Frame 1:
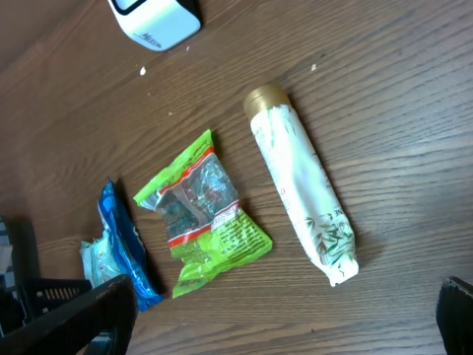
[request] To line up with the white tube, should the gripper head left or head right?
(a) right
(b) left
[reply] a
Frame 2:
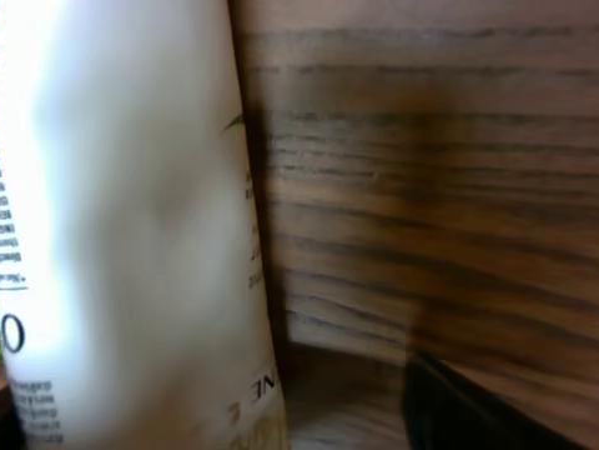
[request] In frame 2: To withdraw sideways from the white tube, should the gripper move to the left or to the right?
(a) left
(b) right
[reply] b
